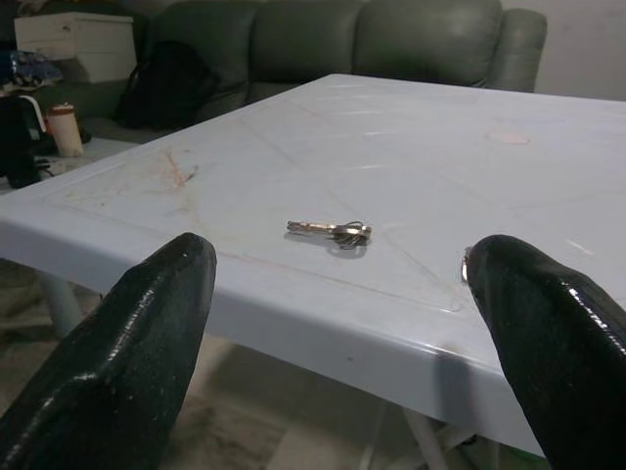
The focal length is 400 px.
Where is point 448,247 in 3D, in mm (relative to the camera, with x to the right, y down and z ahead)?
(88, 11, 253)

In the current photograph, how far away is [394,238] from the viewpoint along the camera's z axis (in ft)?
0.85

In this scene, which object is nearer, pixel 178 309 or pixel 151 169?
pixel 178 309

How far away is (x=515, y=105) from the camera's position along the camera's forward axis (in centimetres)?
66.5

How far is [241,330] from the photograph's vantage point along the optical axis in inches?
8.60

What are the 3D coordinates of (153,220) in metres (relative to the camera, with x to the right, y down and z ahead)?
(-0.110, -0.007, 0.279)

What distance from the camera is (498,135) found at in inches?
19.40

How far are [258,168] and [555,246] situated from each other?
0.25 meters

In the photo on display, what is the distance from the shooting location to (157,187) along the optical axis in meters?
0.33

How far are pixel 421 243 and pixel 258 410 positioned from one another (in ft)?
2.83

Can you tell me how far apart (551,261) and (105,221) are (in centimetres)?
27.5

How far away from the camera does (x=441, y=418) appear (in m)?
0.18

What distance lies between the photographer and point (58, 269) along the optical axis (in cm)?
27.1

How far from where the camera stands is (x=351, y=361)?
19.4 cm

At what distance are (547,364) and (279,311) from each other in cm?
14.7

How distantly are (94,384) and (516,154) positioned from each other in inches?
18.09

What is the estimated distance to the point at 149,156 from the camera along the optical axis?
0.40 meters

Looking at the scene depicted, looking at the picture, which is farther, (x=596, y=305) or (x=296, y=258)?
(x=296, y=258)

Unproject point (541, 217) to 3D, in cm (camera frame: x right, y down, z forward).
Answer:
(17.0, -0.9, 29.2)

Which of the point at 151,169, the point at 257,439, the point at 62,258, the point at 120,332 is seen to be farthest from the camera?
the point at 257,439

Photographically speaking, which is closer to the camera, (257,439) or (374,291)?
(374,291)

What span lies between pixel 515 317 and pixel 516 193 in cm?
28.5

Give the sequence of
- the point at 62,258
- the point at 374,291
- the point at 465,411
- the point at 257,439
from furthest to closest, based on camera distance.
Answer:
the point at 257,439 > the point at 62,258 > the point at 374,291 > the point at 465,411
